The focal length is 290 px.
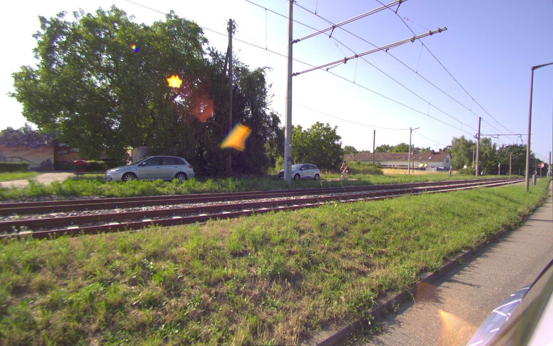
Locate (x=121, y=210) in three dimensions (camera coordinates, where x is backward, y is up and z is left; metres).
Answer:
(-6.67, -0.92, 3.54)

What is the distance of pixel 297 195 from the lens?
1147 centimetres

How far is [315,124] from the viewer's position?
45655 mm

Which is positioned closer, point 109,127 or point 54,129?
point 109,127

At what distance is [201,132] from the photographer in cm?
2068

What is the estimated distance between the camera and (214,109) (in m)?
20.7

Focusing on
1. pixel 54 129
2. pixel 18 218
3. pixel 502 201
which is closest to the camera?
pixel 18 218

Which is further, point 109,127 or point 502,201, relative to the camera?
point 109,127

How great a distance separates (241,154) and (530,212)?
1695cm

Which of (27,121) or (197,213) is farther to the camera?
(27,121)

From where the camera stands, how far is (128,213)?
5950 mm

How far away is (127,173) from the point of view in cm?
1486

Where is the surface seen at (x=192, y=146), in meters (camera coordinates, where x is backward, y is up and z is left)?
(-19.81, 1.53, 5.58)

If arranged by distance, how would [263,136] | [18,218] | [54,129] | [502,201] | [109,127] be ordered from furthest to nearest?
[54,129] > [263,136] > [109,127] > [502,201] > [18,218]

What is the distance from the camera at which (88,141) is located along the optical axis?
19.7 metres

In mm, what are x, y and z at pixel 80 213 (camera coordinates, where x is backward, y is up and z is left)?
(-6288, -933, 4236)

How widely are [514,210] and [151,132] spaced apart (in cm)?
2104

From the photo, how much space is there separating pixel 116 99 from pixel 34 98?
4.74 m

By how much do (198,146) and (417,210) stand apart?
59.6 feet

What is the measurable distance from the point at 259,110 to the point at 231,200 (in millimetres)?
14154

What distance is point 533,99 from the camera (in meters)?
19.8

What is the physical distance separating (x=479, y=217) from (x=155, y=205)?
900 centimetres

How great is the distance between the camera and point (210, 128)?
19983 millimetres
